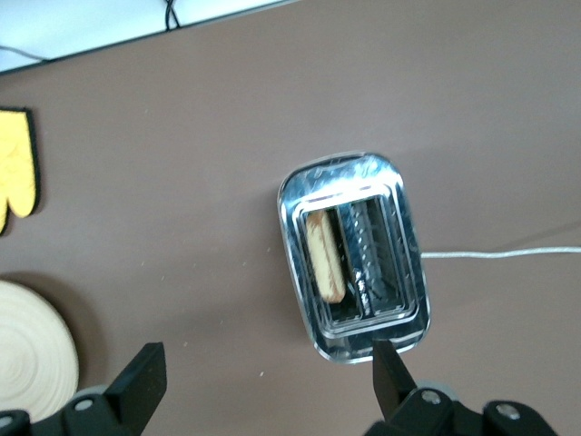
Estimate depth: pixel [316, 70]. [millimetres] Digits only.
582
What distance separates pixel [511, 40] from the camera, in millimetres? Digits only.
572
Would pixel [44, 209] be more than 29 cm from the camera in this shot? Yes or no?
Yes.
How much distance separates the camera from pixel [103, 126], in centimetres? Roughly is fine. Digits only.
60
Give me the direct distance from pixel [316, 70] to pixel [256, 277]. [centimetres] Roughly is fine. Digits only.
36
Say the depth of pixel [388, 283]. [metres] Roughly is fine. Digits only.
0.47
